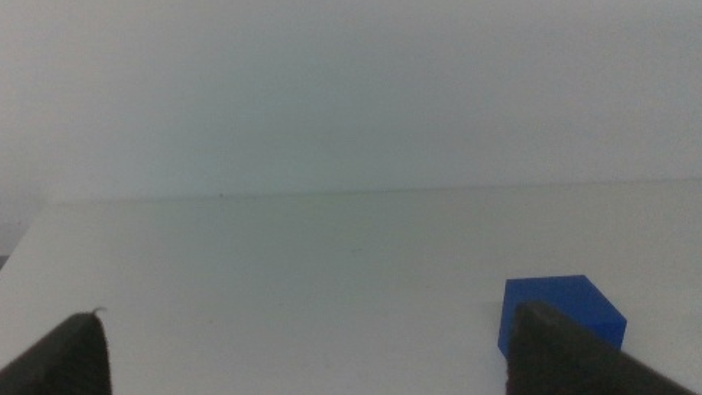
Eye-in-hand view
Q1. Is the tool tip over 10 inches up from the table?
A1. no

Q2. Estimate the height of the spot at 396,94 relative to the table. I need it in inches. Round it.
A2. 4 inches

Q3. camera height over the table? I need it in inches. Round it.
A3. 11 inches

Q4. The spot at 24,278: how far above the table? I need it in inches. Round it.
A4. 0 inches

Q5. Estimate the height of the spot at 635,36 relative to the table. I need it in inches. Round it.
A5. 6 inches

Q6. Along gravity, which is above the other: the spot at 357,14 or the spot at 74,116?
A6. the spot at 357,14

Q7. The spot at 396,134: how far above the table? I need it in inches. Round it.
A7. 2 inches

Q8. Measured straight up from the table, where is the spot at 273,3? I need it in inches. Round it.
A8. 7 inches

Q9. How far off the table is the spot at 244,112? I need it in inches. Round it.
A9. 3 inches

